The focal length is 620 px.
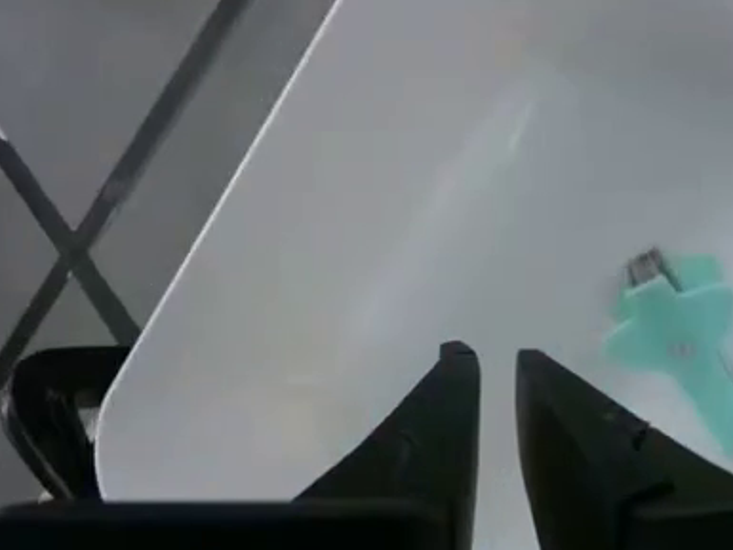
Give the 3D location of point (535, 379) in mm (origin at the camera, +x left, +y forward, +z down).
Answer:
(-25, 89, 15)

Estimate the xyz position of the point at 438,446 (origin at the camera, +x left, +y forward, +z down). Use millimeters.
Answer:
(-8, 69, 19)

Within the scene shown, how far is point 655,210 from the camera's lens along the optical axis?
0.665 ft

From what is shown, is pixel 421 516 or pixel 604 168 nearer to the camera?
pixel 421 516

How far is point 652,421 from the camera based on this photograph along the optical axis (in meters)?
0.19

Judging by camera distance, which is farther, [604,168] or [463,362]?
[604,168]

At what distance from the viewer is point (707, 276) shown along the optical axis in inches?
7.50

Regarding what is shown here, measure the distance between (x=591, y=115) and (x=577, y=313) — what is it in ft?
0.24

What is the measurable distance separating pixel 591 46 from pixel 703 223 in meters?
0.08

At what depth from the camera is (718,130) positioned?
0.19 m

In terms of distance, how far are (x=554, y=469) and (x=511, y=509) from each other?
146 mm

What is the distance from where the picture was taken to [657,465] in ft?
0.20

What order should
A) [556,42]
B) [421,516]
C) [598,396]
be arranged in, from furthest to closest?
[556,42], [598,396], [421,516]

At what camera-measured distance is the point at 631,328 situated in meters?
0.20

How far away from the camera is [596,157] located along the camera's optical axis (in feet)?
0.71

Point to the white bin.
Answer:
[395,204]

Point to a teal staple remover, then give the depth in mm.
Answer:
[686,341], 188 mm

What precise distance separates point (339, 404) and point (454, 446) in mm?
185

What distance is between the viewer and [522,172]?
0.23 m
